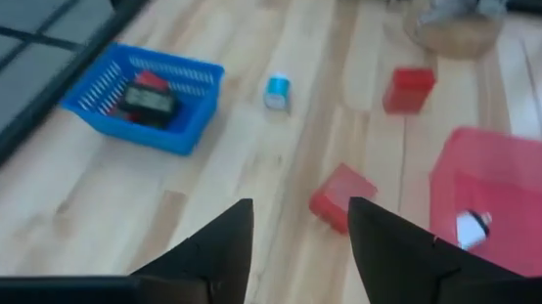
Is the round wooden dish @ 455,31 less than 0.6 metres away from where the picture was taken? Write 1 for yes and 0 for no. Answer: 1
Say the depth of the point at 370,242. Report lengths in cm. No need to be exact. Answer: 9 centimetres
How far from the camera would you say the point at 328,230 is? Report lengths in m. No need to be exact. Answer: 0.32 metres
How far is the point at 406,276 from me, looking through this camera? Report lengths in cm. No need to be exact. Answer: 7 centimetres
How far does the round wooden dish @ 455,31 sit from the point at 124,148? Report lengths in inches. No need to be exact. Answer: 19 inches
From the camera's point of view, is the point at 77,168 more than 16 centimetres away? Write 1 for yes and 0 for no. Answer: 1
